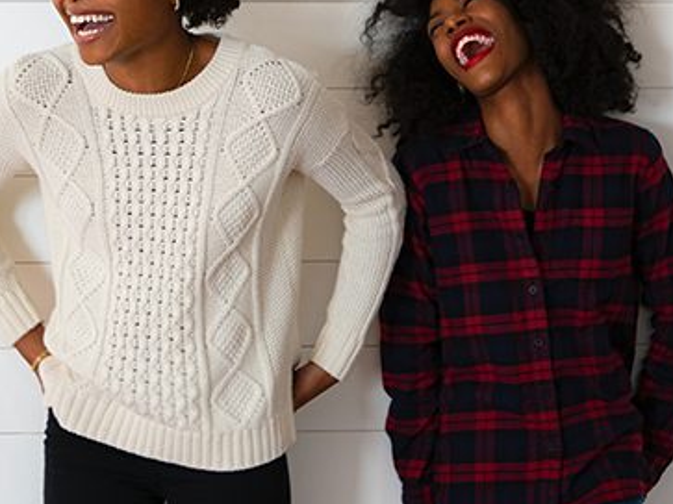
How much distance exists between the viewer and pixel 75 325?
4.26 feet

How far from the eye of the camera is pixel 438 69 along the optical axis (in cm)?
142

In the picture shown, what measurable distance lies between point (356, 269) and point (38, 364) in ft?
1.41

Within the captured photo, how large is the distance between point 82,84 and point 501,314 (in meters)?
0.58

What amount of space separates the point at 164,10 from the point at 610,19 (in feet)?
1.96

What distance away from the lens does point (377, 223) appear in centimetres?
134

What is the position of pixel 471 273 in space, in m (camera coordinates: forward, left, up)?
(1.34, -0.17, -0.03)

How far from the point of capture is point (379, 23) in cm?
146

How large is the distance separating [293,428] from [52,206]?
1.35 feet

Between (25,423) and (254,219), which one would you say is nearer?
(254,219)

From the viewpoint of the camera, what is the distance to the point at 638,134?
1.39 meters

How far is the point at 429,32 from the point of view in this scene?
1362 millimetres

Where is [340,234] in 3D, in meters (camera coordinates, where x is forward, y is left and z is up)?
(1.50, -0.01, 0.02)

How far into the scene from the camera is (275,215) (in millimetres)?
1319

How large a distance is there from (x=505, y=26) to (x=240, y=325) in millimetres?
486

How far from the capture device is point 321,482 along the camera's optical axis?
156 centimetres

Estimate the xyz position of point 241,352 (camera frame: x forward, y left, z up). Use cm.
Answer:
(128, 11, -12)

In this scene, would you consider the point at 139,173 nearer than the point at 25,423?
Yes

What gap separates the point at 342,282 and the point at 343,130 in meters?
0.20

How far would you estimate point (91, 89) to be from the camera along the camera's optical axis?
1.26 m
